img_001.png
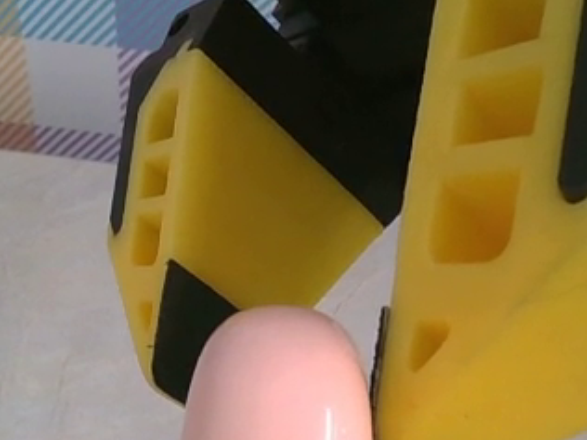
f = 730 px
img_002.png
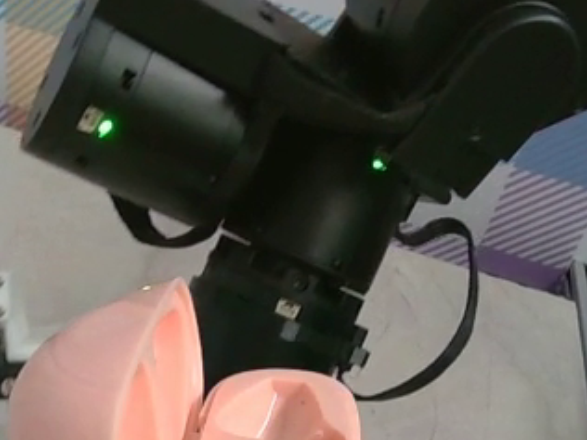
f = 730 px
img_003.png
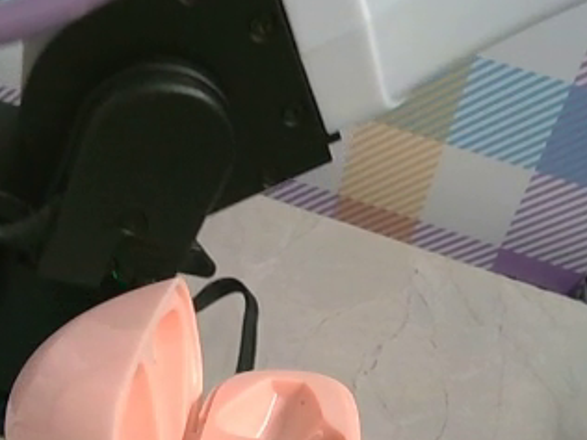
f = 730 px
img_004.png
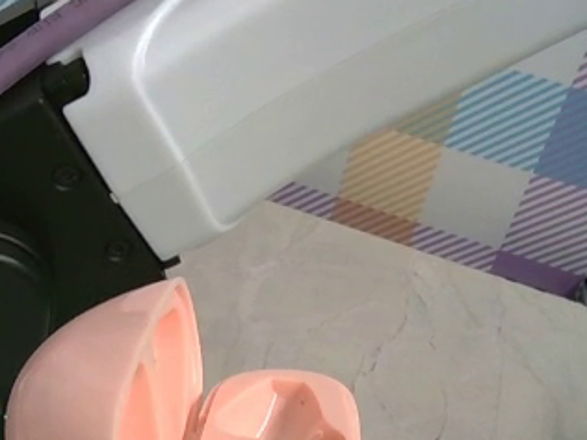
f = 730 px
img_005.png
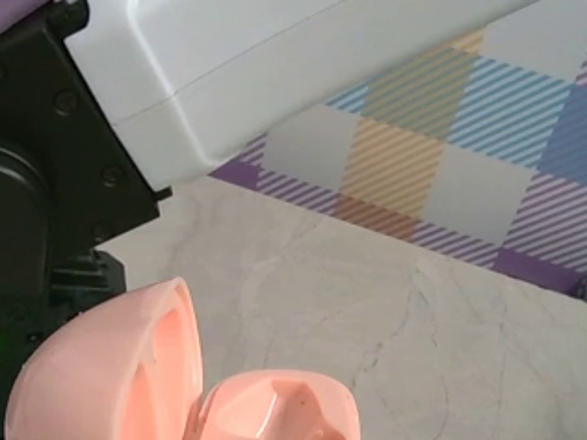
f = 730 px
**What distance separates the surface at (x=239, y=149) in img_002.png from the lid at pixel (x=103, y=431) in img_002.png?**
6.3 inches

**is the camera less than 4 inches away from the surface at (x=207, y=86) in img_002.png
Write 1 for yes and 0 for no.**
0

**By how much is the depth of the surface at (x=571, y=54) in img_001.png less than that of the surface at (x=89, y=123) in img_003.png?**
2.9 inches

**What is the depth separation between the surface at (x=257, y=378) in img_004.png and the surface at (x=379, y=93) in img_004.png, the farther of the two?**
3.1 inches

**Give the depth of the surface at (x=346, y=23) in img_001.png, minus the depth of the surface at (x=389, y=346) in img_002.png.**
-16.1 inches

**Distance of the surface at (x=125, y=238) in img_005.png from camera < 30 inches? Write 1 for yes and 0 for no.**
1

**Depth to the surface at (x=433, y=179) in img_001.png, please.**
3.3 inches

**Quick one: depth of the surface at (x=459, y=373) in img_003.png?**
21.6 inches

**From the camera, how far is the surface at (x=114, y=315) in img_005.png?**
3.1 inches

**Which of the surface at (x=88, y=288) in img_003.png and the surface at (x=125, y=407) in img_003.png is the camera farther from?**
the surface at (x=88, y=288) in img_003.png

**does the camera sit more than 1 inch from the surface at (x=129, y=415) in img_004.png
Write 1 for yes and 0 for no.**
1

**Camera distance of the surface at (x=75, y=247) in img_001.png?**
21.5 inches

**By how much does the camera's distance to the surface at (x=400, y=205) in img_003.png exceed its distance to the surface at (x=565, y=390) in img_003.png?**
8.0 inches

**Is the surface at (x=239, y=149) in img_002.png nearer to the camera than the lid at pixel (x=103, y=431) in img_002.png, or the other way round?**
the lid at pixel (x=103, y=431) in img_002.png

